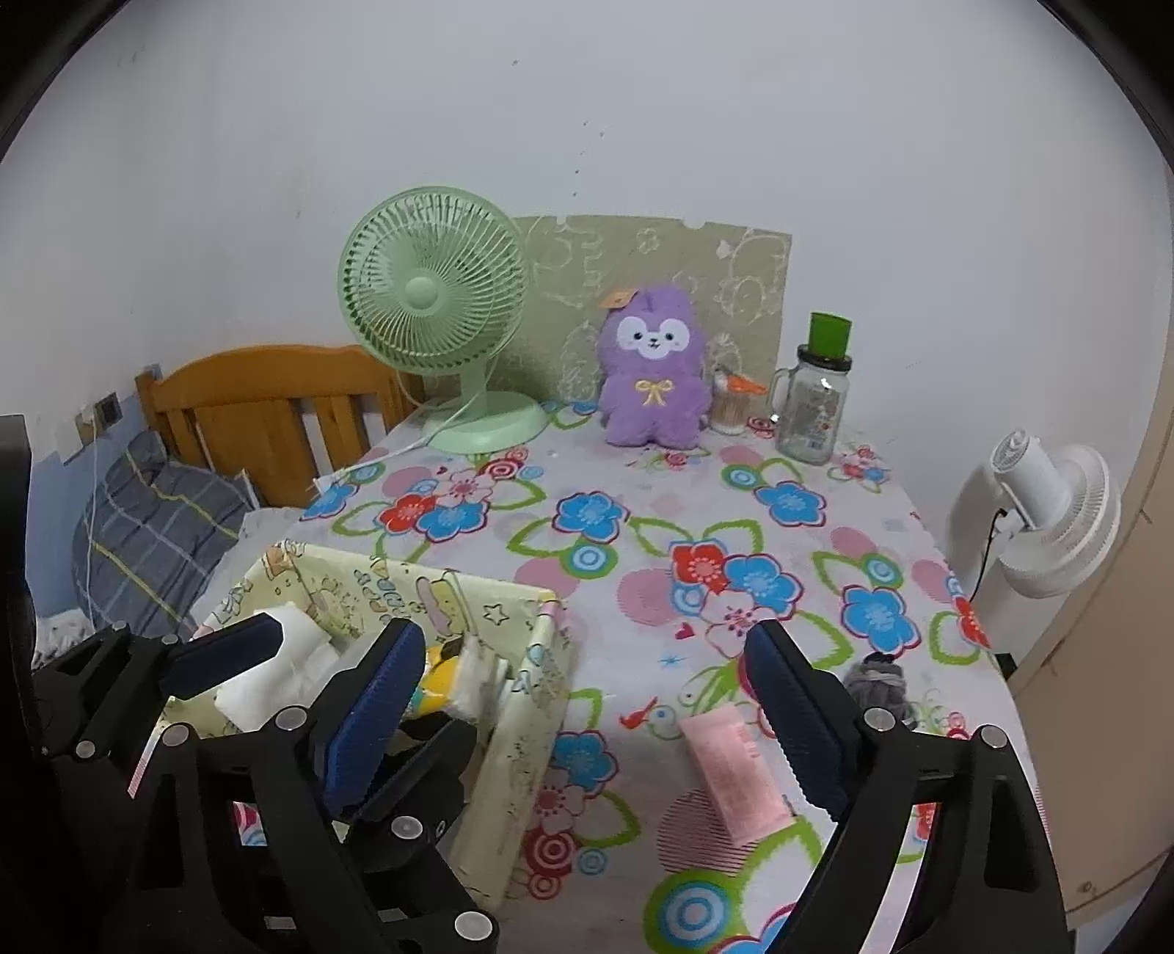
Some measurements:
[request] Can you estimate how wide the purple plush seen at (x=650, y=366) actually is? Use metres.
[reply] Approximately 0.13 metres.
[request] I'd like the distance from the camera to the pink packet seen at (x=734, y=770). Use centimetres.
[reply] Approximately 22 centimetres.
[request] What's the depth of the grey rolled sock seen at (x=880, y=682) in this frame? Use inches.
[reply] Approximately 9 inches.
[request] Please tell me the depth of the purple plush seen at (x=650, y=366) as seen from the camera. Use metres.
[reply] Approximately 0.53 metres.
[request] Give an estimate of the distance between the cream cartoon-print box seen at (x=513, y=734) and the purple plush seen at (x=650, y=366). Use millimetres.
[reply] Approximately 461 millimetres.
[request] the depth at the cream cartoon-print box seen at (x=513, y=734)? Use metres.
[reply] Approximately 0.16 metres.
